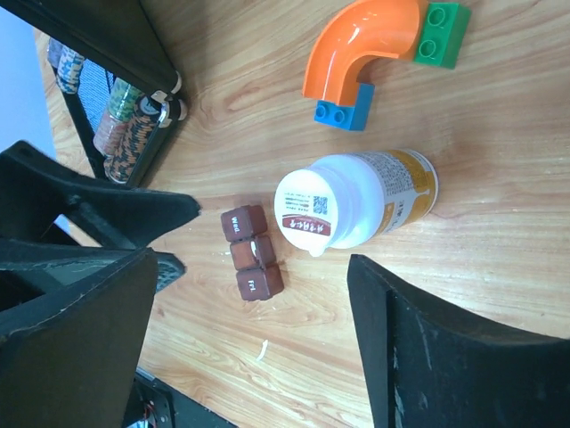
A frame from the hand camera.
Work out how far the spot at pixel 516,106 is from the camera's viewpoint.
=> 210 mm.
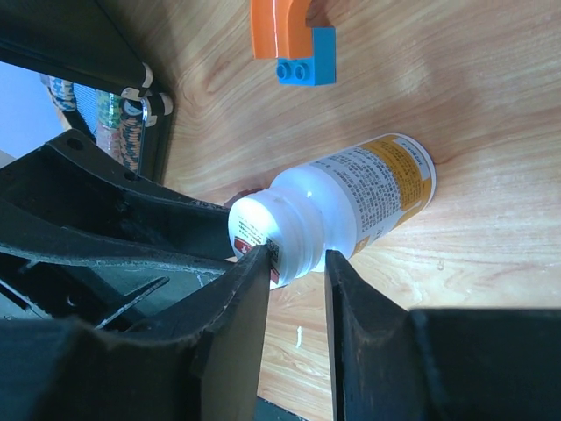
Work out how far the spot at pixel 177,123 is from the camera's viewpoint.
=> 404 mm.
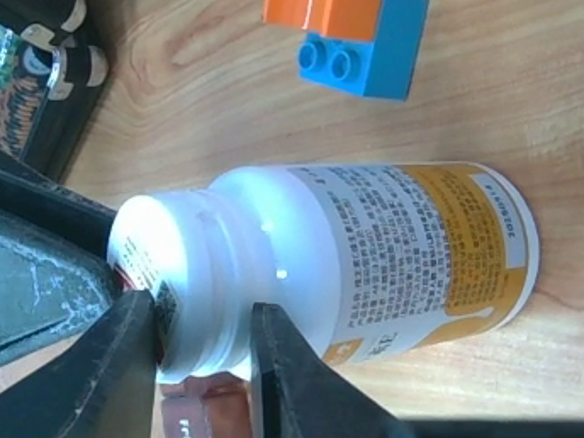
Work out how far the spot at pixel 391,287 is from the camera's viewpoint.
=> 165 mm.
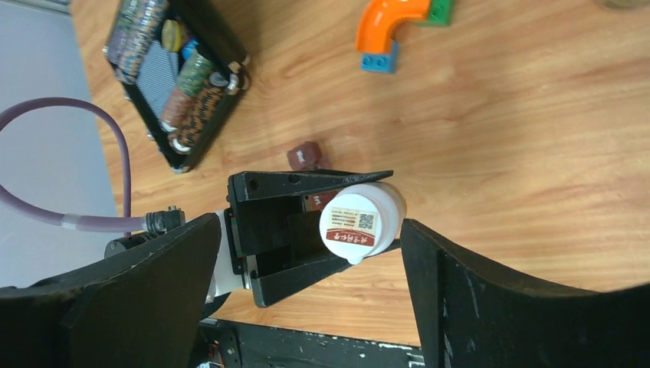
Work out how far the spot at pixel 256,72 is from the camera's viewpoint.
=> 461 mm.
